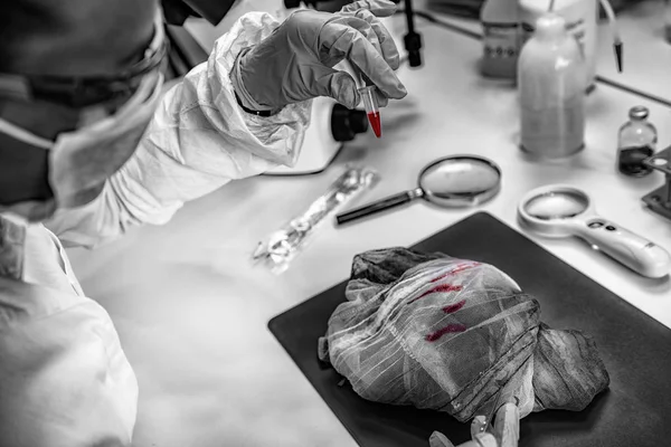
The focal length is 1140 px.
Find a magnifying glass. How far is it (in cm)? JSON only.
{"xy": [442, 187], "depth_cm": 130.0}
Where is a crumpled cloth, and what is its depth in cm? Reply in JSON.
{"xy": [453, 338], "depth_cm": 103.7}
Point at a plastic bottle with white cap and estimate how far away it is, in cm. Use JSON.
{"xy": [551, 91], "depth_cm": 127.8}
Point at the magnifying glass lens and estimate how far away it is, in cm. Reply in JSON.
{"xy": [460, 178], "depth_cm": 130.7}
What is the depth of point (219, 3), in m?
1.118
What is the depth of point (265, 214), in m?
1.327
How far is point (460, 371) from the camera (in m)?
1.026
